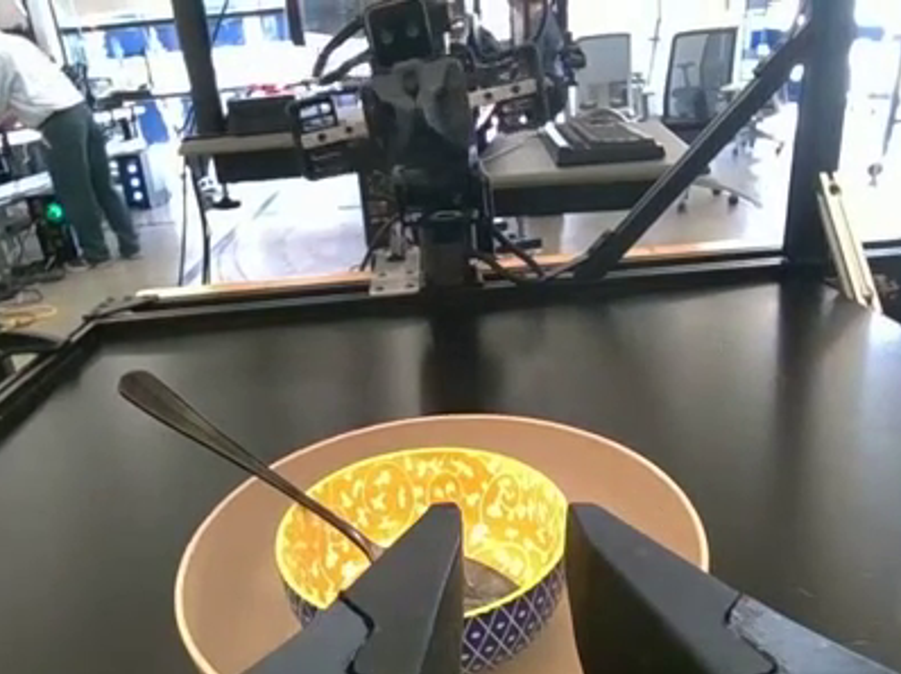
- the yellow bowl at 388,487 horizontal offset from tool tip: left 4.0 centimetres
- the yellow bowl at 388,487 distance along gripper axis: 21.2 centimetres
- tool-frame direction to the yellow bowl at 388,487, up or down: down
